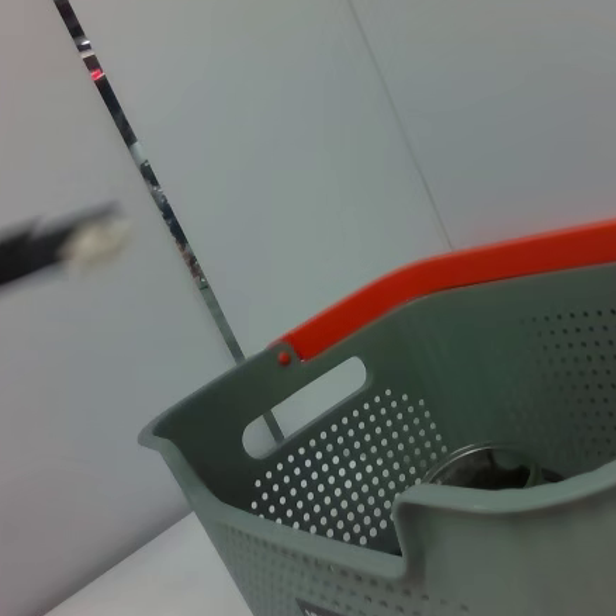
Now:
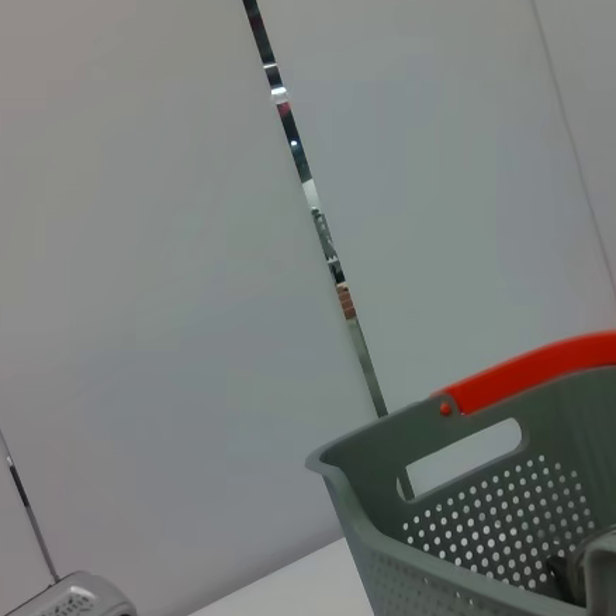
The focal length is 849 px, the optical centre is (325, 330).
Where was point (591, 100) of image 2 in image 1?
[389, 20]
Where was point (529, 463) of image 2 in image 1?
[376, 399]
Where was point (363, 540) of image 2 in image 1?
[203, 513]
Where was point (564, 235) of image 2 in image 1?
[384, 163]
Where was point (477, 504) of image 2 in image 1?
[329, 448]
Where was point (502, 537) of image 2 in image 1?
[359, 476]
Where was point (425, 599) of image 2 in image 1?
[270, 563]
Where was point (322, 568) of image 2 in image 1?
[198, 530]
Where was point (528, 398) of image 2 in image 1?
[367, 334]
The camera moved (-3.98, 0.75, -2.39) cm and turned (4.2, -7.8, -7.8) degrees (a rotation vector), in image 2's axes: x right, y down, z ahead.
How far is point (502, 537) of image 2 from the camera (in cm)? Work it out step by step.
Match in image 1: (359, 476)
Lens distortion: small
Corrected for the turn = (359, 476) rotated by (-4.2, 7.8, 7.8) degrees = (452, 555)
Shift in x = 452 - 502 = -50 px
Pixels from centre = 452 - 325 = 127 px
Depth = (focal length * move right - pixels from centre * move ahead) / shift = (849 * (-3.98) - 127 * (-2.39)) / (-50) = (-3379.02 - (-303.53)) / (-50) = -3075.49 / (-50) = 61.5 cm
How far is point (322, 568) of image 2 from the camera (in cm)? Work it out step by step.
Match in image 1: (198, 530)
Lens distortion: small
Corrected for the turn = (198, 530) rotated by (-4.2, 7.8, 7.8) degrees = (283, 582)
Shift in x = 283 - 322 = -39 px
Pixels from centre = 283 - 325 = -42 px
Depth = (focal length * move right - pixels from centre * move ahead) / shift = (849 * (-3.98) - (-42) * (-2.39)) / (-39) = (-3379.02 - 100.38) / (-39) = -3479.4 / (-39) = 89.2 cm
